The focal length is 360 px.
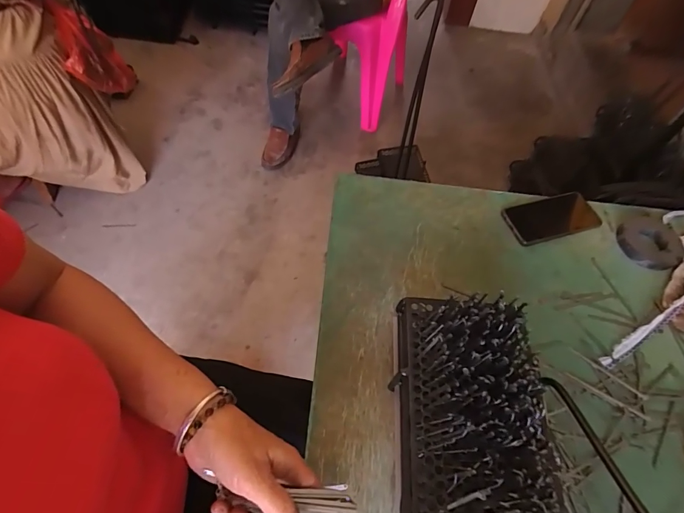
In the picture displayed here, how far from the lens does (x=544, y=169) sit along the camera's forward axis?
1452 millimetres

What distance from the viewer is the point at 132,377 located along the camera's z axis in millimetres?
312

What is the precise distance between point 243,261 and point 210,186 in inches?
16.15

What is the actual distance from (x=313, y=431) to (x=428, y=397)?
147mm

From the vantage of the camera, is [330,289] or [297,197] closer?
[330,289]

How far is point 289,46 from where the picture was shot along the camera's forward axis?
1.121 metres

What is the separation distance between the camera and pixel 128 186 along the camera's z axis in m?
1.377

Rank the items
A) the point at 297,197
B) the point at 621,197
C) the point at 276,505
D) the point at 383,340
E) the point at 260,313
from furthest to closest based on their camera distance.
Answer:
the point at 297,197
the point at 260,313
the point at 621,197
the point at 383,340
the point at 276,505

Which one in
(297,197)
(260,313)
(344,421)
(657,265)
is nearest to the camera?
(344,421)

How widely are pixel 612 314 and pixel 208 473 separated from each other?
577mm

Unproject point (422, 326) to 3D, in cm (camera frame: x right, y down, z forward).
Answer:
(9.2, 8.1, 41.8)

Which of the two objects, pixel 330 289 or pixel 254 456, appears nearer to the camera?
pixel 254 456

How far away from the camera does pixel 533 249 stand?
597 mm

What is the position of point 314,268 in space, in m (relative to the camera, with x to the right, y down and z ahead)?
(-0.095, 0.043, 1.254)

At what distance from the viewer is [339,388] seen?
0.454 m

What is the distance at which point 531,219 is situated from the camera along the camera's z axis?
61.6cm

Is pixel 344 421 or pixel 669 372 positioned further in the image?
pixel 669 372

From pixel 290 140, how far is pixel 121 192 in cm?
67.0

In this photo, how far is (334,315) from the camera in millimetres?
502

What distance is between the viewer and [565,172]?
140.3 centimetres

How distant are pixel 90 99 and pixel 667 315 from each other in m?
1.480

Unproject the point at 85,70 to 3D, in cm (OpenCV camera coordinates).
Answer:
(-73.2, -53.3, 104.3)

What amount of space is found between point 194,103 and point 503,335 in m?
1.783
